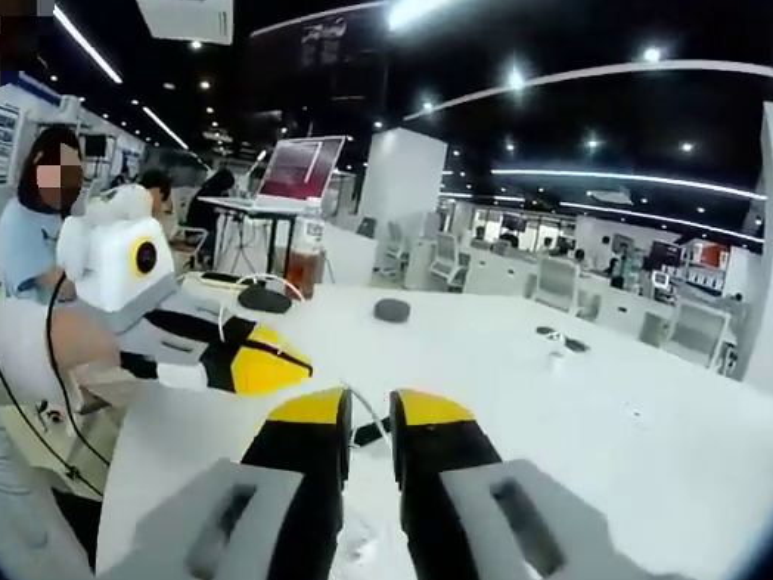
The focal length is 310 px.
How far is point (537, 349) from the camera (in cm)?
56.3
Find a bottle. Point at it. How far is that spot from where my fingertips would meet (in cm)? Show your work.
Where the fingertips would meet: at (395, 382), depth ≈ 12.8 cm
Bottle: at (304, 266), depth ≈ 62.8 cm
Forward = object depth − fingertip depth = 62.8 − 12.8 = 50.0 cm
Right of the fingertips ≈ -14.6 cm
Down from the fingertips ≈ -3.5 cm
Distance = √(forward² + right² + down²) = √(50.0² + (-14.6)² + (-3.5)²) = 52.2 cm
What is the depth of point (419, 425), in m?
0.083
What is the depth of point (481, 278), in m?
3.158
